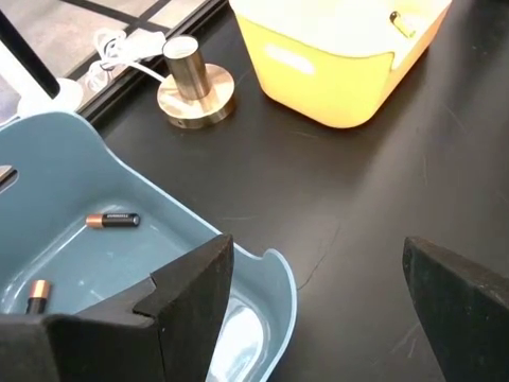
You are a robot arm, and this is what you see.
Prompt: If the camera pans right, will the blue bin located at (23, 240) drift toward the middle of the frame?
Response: No

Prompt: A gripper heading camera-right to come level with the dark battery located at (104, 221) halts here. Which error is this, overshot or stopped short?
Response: Overshot

